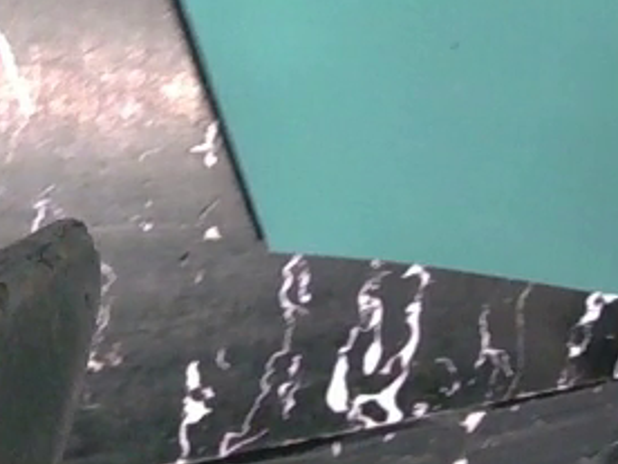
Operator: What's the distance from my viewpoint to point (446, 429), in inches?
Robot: 18.2 inches from the camera.
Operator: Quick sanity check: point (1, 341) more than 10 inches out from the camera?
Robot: No.
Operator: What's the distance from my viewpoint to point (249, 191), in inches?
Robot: Looks like 14.2 inches.
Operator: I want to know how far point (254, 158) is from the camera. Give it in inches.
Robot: The camera is 13.7 inches from point (254, 158).
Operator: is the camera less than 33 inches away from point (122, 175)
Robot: Yes.
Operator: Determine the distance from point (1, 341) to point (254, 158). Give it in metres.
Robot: Around 0.232 metres, point to point.
